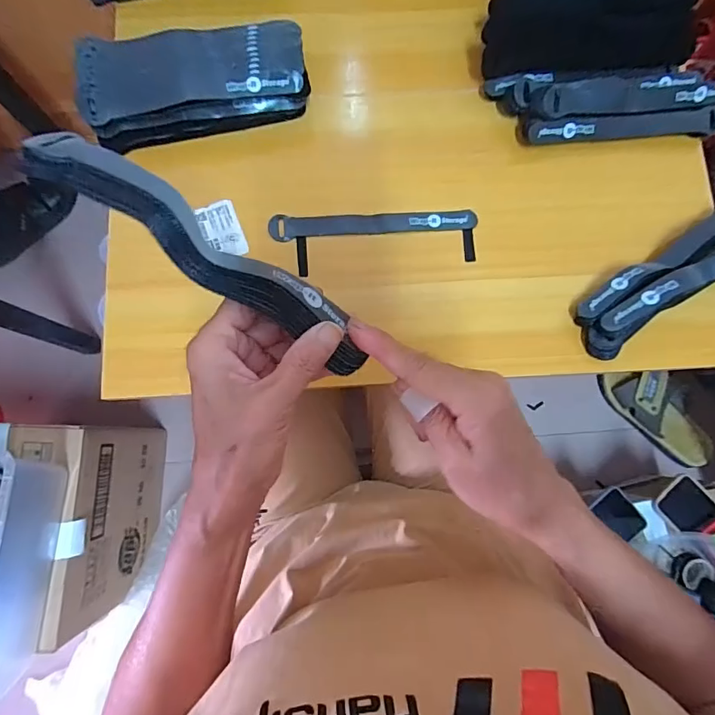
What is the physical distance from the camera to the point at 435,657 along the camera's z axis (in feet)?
0.716

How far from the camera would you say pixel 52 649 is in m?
0.576

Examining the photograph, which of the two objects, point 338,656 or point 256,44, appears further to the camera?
point 256,44

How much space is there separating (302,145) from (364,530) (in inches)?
14.57

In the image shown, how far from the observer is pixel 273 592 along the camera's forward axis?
36.6 cm

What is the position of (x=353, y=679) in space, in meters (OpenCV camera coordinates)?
(-0.002, 0.148, 0.208)

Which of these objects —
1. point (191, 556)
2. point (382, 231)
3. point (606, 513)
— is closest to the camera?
point (191, 556)

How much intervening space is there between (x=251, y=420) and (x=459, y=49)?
18.46 inches

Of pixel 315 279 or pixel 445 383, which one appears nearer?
pixel 445 383

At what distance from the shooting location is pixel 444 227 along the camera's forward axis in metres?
0.442

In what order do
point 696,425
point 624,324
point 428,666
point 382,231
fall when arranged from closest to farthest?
1. point 428,666
2. point 624,324
3. point 382,231
4. point 696,425

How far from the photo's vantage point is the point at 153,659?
0.257m

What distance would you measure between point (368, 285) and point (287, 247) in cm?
8.5

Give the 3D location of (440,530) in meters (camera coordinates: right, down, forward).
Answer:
(0.068, 0.143, 0.372)

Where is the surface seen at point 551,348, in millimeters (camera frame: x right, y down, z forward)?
(184, -8, 428)

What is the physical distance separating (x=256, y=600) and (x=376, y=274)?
30.6 centimetres

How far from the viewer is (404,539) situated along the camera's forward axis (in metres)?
0.373

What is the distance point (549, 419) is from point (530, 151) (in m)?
0.600

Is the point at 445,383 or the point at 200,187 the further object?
the point at 200,187

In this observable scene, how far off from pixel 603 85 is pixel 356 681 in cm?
52.1

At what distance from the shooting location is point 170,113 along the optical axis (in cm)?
41.7

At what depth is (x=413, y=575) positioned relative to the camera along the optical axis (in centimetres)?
33.0

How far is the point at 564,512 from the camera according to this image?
0.770 feet
